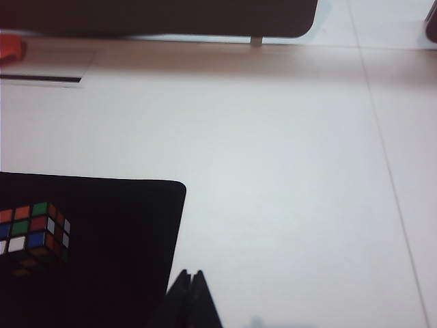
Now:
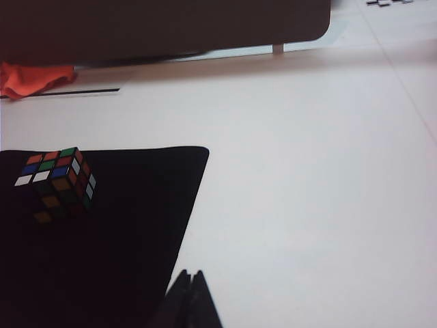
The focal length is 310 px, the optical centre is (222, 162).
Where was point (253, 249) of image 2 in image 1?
[230, 317]
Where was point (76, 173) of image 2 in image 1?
[52, 232]
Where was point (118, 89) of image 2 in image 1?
[79, 79]
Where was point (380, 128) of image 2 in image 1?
[349, 173]
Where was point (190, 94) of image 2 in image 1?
[162, 98]
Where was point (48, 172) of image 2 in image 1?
[23, 238]
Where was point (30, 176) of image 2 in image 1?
[4, 243]
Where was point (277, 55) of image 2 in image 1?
[255, 47]
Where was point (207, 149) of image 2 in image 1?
[184, 186]
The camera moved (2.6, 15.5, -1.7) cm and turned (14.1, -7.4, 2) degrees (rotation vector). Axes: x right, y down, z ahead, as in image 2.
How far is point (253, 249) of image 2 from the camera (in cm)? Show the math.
Same point in image 1: (230, 317)
Lens distortion: small
With the camera's turn undone = (230, 317) rotated by (-14.1, 7.4, -2) degrees = (284, 431)
Parallax in y = 431 - 249 = 182 px
Pixels from centre = 431 - 162 = 269 px
Depth = (focal length * move down - pixels from centre * move ahead) / parallax = (310 * 15.5 - 269 * (-1.7)) / 182 = (4805 - (-457.3)) / 182 = 5262.3 / 182 = 28.9 cm
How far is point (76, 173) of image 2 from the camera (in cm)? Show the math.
Same point in image 1: (52, 232)
Lens distortion: small
With the camera's turn undone = (52, 232) rotated by (-14.1, 7.4, -2) degrees = (92, 317)
Parallax in y = 317 - 173 = 144 px
Pixels from centre = 317 - 162 = 155 px
Depth = (focal length * move down - pixels from centre * move ahead) / parallax = (310 * 15.5 - 155 * (-1.7)) / 144 = (4805 - (-263.5)) / 144 = 5068.5 / 144 = 35.2 cm
